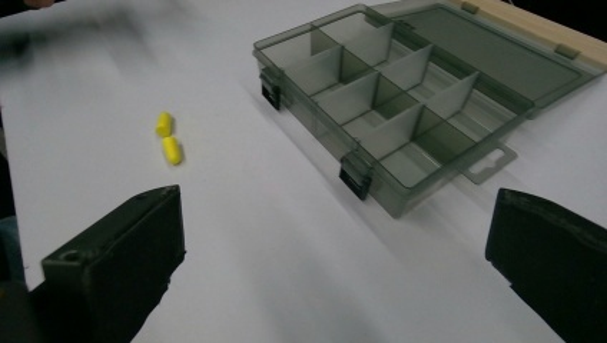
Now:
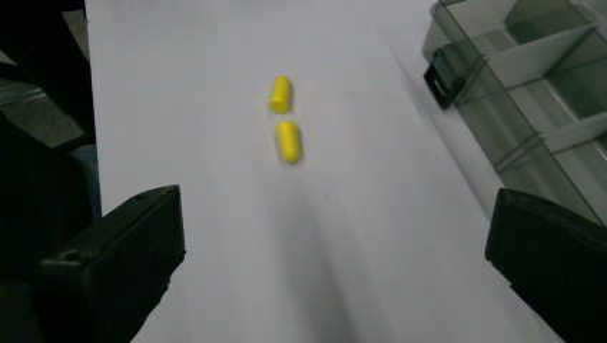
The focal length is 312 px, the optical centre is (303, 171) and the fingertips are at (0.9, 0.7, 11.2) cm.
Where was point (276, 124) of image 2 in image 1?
[162, 142]
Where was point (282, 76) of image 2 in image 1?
[164, 111]
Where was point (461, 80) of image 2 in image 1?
[276, 86]
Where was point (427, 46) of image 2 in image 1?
[259, 74]
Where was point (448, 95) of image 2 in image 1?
[275, 99]
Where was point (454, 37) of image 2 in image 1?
[267, 64]
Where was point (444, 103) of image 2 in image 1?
[276, 106]
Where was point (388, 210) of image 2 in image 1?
[250, 179]
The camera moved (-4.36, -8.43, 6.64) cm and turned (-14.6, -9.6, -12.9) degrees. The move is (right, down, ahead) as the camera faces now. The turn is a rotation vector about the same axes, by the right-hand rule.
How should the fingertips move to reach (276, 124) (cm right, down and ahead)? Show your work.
In image 1: (162, 142)
Lens distortion: small
With the camera's turn undone = (162, 142) rotated by (14.6, 9.6, 12.9) degrees = (232, 37)
Parallax in y = 37 − 124 = -87 px
Pixels from centre = 37 − 171 = -134 px
Depth = (focal length × move down − pixels from centre × move ahead) / parallax = (312 × (-8.43) − (-134) × 6.64) / (-87) = (-2630.16 − (-889.76)) / (-87) = -1740.4 / (-87) = 20.0 cm
Right of the camera = (x − centre x) × depth / focal length = (276 − 303) × 20.0 / 312 = -1.7 cm
Down from the camera = (y − centre y) × depth / focal length = (124 − 171) × 20.0 / 312 = -3.0 cm
From the fingertips = (right, down, depth) − fingertips = (-1.7, -3.0, 20.0) − (0.9, 0.7, 11.2) = (-2.6, -3.7, 8.8) cm
Between the fingers? no
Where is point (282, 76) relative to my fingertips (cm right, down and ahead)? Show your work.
In image 1: (164, 111)
Lens distortion: small
With the camera's turn undone = (164, 111) rotated by (14.6, 9.6, 12.9) degrees = (239, 3)
Parallax in y = 3 − 76 = -73 px
Pixels from centre = 3 − 171 = -168 px
Depth = (focal length × move down − pixels from centre × move ahead) / parallax = (312 × (-8.43) − (-168) × 6.64) / (-73) = (-2630.16 − (-1115.52)) / (-73) = -1514.64 / (-73) = 20.7 cm
Right of the camera = (x − centre x) × depth / focal length = (282 − 303) × 20.7 / 312 = -1.4 cm
Down from the camera = (y − centre y) × depth / focal length = (76 − 171) × 20.7 / 312 = -6.3 cm
From the fingertips = (right, down, depth) − fingertips = (-1.4, -6.3, 20.7) − (0.9, 0.7, 11.2) = (-2.3, -7.0, 9.5) cm
Between the fingers? no
